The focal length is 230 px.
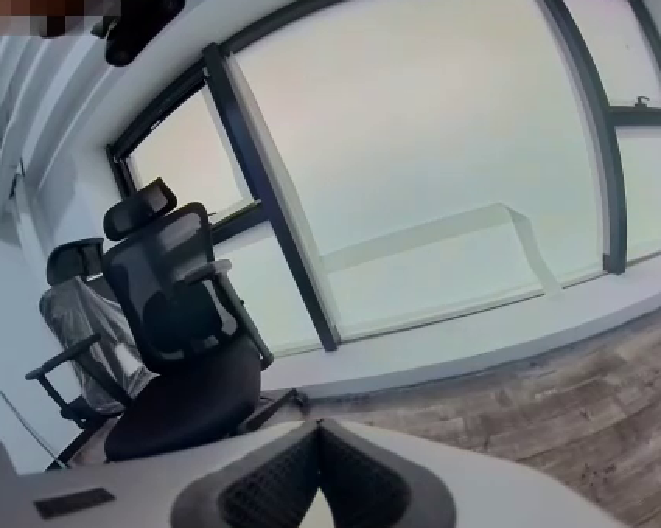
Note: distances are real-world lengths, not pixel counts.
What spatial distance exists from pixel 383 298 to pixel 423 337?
0.929 ft

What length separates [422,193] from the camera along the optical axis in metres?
1.036

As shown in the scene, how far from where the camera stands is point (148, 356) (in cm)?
75.1

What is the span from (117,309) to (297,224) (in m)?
0.996

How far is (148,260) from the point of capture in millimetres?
803

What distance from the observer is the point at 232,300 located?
23.96 inches

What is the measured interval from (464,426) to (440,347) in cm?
37.2

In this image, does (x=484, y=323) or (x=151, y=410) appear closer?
(x=151, y=410)

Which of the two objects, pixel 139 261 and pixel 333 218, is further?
pixel 333 218

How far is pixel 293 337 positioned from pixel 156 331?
0.750m

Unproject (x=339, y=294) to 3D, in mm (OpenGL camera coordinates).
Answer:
(50, -159, -1230)

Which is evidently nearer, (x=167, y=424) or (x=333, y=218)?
(x=167, y=424)

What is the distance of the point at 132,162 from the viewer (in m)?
1.223

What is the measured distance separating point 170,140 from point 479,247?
1.750 m

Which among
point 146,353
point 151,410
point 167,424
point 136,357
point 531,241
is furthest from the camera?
point 531,241

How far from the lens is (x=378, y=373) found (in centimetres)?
91.0

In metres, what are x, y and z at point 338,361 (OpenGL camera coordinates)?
(0.043, -0.485, -1.103)

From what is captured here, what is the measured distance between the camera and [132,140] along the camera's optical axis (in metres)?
1.138

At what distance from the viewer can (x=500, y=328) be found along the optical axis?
89.1cm

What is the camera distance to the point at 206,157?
1146mm

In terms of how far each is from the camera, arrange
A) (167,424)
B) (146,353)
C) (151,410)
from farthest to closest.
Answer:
(146,353), (151,410), (167,424)

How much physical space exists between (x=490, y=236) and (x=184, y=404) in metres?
1.375

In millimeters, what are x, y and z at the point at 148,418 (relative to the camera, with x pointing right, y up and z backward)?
(-525, -426, -467)
